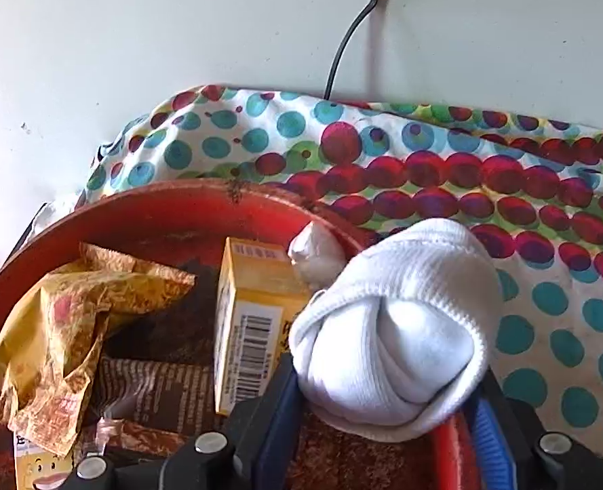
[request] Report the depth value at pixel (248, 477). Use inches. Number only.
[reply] 2.7
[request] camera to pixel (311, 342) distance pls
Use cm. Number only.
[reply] 10.4
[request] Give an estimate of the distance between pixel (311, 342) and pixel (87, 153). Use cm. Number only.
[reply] 51.9
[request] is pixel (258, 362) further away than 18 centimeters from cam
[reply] no
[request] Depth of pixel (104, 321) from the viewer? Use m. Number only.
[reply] 0.187
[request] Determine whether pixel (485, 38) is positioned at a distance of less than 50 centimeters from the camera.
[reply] yes
